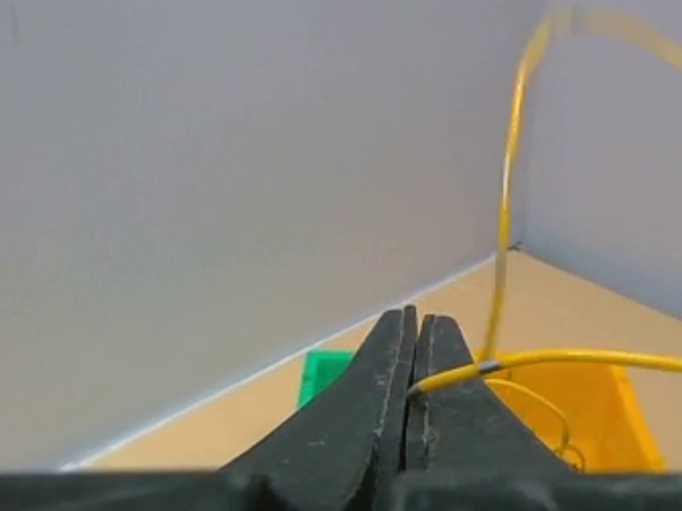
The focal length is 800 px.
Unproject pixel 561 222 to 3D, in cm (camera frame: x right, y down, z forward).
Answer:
(25.6, -3.9, 90.1)

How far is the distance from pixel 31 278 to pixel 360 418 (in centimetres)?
51.8

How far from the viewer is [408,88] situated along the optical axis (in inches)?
29.12

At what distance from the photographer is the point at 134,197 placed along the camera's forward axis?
0.596 m

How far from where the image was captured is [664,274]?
811 mm

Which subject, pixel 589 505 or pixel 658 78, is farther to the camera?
pixel 658 78

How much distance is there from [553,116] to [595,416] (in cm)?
38.6

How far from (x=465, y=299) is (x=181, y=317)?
309 mm

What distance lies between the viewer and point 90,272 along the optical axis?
0.596m

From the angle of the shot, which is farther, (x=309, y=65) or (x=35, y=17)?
(x=309, y=65)

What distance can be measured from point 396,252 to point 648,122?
0.289 metres

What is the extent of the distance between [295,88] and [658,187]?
39.2 centimetres

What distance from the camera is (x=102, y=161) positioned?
22.44 inches

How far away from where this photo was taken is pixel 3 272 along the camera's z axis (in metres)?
0.553

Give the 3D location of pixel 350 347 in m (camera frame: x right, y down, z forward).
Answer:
(0.010, 0.088, 0.764)

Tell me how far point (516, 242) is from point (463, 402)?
87.9 centimetres

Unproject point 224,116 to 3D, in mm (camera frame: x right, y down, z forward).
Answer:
(-87, -106, 620)

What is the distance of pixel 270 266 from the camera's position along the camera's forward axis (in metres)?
0.707

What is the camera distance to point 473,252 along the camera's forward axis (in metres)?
0.907

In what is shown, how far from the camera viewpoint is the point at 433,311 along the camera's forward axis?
0.816 meters

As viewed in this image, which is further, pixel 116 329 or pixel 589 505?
pixel 116 329

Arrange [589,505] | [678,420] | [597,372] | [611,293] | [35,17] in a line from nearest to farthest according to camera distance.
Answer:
[589,505], [35,17], [597,372], [678,420], [611,293]

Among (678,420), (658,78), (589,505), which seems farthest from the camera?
(658,78)
